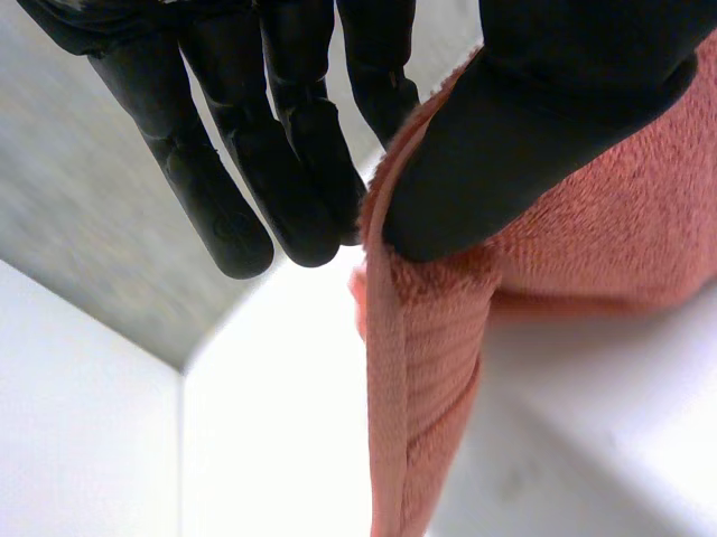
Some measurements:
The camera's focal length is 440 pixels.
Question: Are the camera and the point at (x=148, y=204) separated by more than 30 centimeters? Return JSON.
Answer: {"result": true}

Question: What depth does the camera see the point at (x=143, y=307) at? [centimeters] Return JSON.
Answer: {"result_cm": 68.8}

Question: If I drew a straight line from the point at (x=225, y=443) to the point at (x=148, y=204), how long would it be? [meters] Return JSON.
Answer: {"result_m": 0.379}

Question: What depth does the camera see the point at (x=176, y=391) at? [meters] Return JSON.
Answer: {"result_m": 0.656}

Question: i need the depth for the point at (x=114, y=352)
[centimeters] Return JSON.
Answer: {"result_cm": 61.9}

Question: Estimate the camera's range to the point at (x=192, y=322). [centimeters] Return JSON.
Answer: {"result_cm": 72.2}

